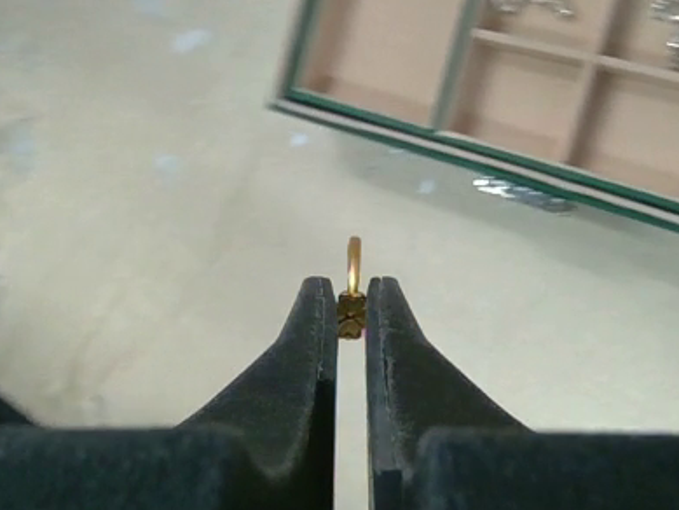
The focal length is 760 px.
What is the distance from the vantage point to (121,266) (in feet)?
1.423

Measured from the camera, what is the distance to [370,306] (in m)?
0.124

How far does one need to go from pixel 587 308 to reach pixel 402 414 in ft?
0.869

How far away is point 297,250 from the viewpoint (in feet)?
1.260

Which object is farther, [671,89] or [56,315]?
[56,315]

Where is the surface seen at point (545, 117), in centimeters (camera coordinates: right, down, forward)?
(7.9, -5.3, 28.6)

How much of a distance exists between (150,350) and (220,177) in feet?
0.350

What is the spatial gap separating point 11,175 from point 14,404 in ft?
0.463

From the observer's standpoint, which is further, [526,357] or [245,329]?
[245,329]

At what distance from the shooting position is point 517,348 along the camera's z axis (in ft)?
1.114

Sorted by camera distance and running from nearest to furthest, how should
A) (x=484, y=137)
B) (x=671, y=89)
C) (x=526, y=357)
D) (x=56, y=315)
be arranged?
(x=671, y=89) → (x=484, y=137) → (x=526, y=357) → (x=56, y=315)

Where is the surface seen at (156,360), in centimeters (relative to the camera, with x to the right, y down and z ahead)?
(-10.1, 5.8, 42.7)

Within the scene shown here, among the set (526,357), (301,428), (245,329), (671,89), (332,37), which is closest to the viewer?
(301,428)

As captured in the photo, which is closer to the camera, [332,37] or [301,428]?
[301,428]

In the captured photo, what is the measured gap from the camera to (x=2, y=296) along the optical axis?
47.6cm

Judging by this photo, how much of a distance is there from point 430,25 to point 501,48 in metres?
0.034

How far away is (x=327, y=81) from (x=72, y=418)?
0.268m

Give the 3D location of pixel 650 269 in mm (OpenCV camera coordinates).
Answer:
(130, 6, 313)

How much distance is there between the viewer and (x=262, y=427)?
0.078m

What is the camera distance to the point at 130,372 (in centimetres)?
43.6

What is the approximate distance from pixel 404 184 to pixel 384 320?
0.811 ft

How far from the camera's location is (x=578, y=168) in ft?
0.918

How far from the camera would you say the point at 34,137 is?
45.6cm
